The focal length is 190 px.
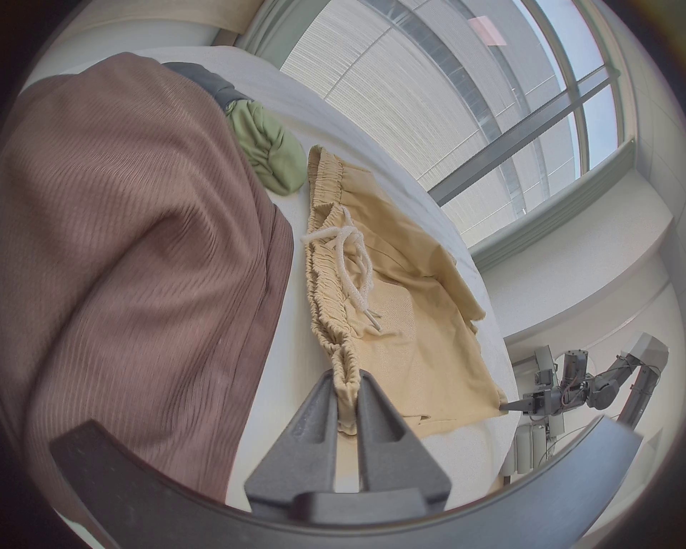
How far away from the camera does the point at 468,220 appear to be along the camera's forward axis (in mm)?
1446

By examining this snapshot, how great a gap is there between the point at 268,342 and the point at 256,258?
0.054 m

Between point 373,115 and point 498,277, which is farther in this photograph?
point 498,277

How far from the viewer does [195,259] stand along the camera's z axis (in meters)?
0.075

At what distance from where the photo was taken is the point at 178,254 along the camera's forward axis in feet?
0.222

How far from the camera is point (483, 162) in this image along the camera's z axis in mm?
1002

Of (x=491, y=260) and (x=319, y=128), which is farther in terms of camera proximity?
(x=491, y=260)

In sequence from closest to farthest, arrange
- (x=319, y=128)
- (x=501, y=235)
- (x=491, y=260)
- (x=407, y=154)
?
(x=319, y=128)
(x=407, y=154)
(x=501, y=235)
(x=491, y=260)

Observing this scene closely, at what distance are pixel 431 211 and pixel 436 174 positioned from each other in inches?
25.51

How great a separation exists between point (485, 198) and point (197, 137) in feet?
6.000

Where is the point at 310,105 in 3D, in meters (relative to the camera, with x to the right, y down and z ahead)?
(-0.100, -0.528, 0.445)

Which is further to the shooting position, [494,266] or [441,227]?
[494,266]

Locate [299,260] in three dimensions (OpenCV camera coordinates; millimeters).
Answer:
(-39, -13, 164)

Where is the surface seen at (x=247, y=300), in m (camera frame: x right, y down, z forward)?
(-0.056, 0.015, 0.100)

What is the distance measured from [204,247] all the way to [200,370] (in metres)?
0.061

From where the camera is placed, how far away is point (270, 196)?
177 mm

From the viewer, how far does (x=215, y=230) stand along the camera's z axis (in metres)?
0.088

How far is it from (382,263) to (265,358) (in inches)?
5.81

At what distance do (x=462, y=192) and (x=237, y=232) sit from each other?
5.361 ft

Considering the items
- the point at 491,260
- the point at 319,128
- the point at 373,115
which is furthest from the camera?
the point at 491,260

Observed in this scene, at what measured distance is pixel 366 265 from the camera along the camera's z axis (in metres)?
0.168

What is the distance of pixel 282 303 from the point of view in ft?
0.423

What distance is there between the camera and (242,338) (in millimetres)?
94
